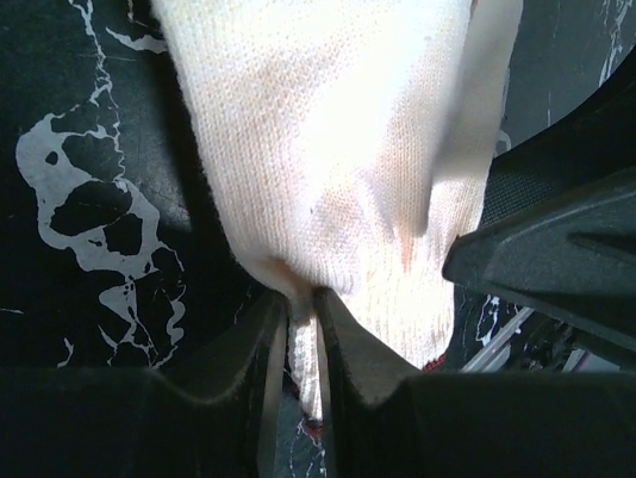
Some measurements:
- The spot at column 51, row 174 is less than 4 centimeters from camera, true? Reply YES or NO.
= NO
